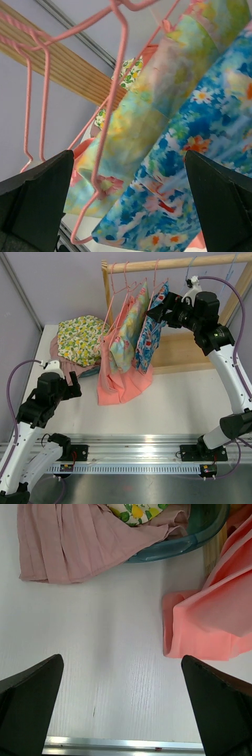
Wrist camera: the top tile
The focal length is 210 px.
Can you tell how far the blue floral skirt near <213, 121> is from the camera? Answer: 19.9 centimetres
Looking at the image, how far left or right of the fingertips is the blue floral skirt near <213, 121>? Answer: 8.2 centimetres right
